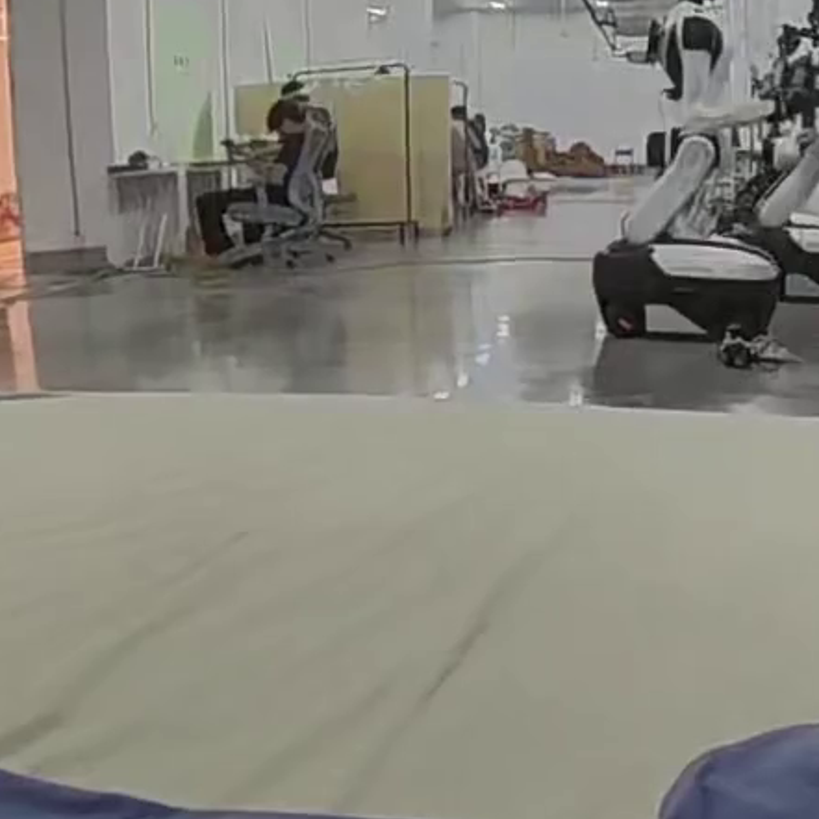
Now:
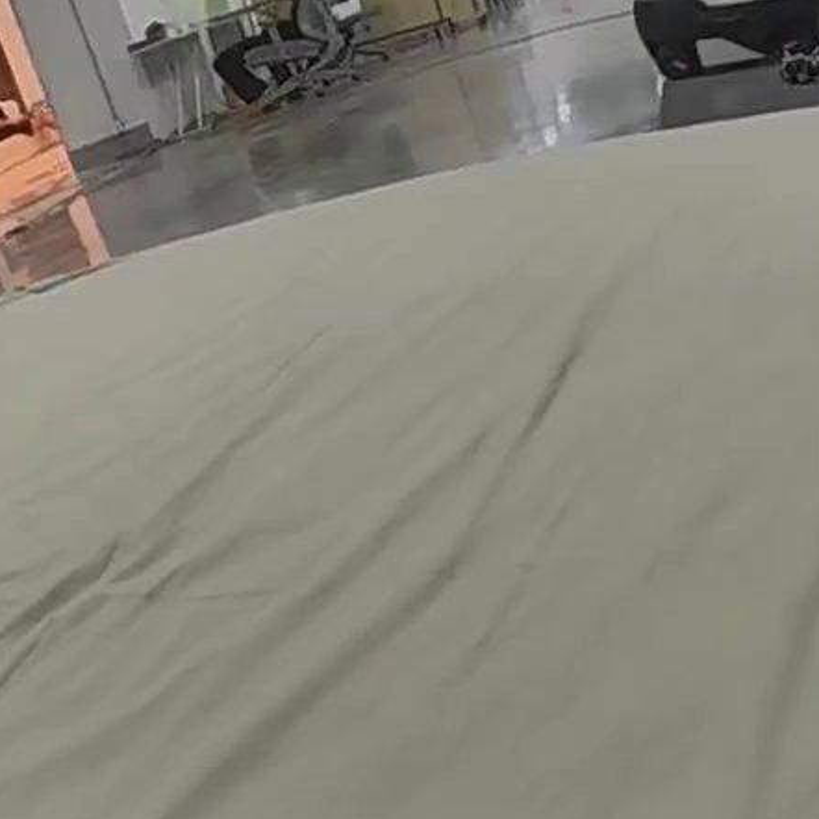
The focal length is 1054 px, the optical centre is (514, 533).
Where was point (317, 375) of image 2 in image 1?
[232, 581]
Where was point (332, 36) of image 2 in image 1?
[313, 210]
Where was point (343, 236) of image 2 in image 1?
[279, 437]
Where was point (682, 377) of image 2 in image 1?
[581, 673]
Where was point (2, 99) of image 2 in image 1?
out of view
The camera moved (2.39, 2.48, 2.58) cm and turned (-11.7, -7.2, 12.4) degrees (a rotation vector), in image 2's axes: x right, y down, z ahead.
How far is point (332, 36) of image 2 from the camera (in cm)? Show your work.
Match in image 1: (313, 210)
Lens distortion: too large to triangulate
Depth by eye ≈ 657.3 cm
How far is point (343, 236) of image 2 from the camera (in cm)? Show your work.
Match in image 1: (279, 437)
Lens distortion: too large to triangulate
Depth by eye ≈ 102.2 cm
